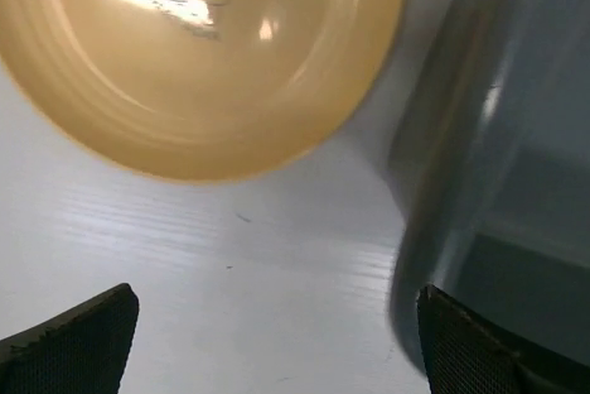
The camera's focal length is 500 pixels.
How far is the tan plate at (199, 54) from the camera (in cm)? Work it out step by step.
Actual size ≈ 18.4 cm
Opposite edges: (0, 54), (385, 54)
Size in pixels = 385 - 0 = 385 px
Distance from the camera = focal length * actual size / size in pixels = 500 * 18.4 / 385 = 23.9 cm
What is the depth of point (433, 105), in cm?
27.5
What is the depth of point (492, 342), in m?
0.096
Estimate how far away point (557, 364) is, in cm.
8.7
